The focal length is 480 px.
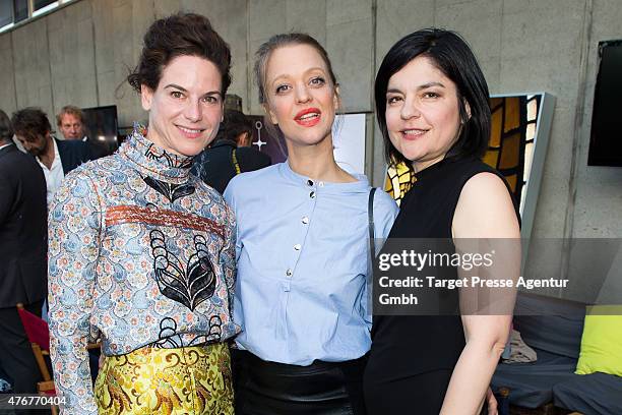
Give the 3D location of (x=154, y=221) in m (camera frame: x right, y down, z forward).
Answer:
(-0.37, 0.03, 1.14)

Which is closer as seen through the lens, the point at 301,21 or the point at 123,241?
the point at 123,241

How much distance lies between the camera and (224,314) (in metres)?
1.22

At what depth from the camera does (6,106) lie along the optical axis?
11641 mm

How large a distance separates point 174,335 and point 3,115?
91.5 inches

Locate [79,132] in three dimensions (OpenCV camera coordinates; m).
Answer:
(-2.54, -0.82, 5.25)

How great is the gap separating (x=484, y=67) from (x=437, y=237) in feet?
10.1

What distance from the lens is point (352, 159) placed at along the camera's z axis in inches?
183

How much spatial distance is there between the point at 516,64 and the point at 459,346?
307 centimetres

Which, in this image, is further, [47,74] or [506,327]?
[47,74]

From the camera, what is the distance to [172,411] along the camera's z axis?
1114 millimetres

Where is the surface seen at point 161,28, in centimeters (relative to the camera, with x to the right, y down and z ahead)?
(-38, -45, 121)

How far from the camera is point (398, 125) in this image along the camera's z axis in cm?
115

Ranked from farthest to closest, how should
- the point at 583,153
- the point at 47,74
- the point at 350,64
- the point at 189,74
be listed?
the point at 47,74 → the point at 350,64 → the point at 583,153 → the point at 189,74

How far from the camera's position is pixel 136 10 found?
7.38 metres

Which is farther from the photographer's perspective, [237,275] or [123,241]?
[237,275]

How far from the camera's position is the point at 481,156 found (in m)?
1.16

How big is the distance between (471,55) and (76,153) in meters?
3.86

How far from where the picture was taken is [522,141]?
3.26 m

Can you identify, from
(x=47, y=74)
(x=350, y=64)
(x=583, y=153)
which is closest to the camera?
(x=583, y=153)

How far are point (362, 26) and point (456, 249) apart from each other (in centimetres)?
394

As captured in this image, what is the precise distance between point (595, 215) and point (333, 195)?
2707 mm

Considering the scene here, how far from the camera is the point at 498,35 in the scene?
361 centimetres
